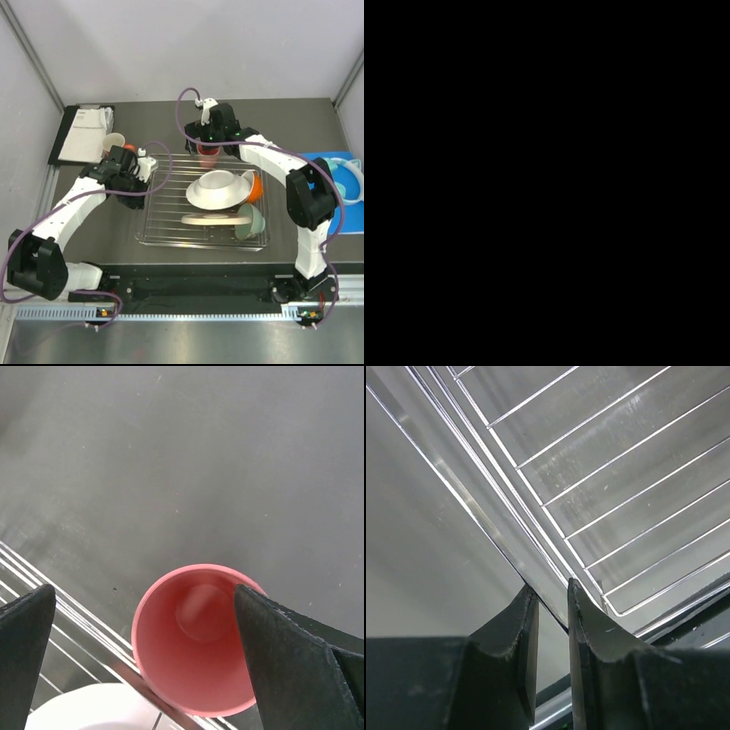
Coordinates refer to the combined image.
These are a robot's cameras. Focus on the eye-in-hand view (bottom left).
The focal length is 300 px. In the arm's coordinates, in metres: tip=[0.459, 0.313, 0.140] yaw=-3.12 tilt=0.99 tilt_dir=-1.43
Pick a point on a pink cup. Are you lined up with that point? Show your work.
Pink cup: at (197, 636)
Where the gripper would land if it went straight down: (145, 590)
Gap right in the picture: about 0.024 m
Gap up in the picture: about -0.042 m
Picture right, in the arm's axes = (cos(yaw), sin(yaw)) = (cos(-3.12), sin(-3.12)) = (-1.000, -0.022)
Picture up, in the arm's axes = (-sin(yaw), cos(yaw)) = (0.022, -1.000)
Move = gap right * picture right + gap up * picture up = 0.024 * (-1.000, -0.022) + (-0.042) * (0.022, -1.000) = (-0.025, 0.041) m
Target = tip + move = (0.459, 0.313) + (-0.025, 0.041) = (0.434, 0.354) m
Distance to move = sqrt((-0.025)^2 + 0.041^2) = 0.048 m
Lined up (within 0.02 m)? 0.048 >= 0.02, so no
